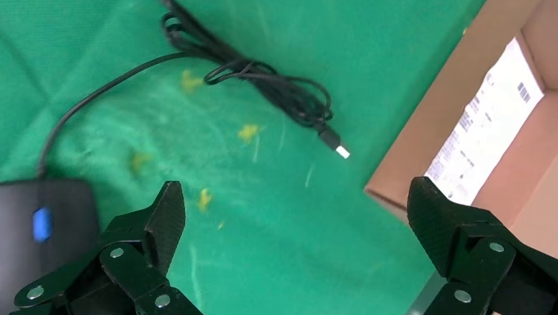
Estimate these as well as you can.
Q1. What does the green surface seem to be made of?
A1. It seems to be made of fabric.

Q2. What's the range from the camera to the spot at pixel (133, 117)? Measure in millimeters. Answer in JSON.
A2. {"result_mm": 218}

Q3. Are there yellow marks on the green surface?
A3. Yes, there are a few.

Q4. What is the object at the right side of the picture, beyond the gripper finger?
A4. It is an open brown box with a white label on it.

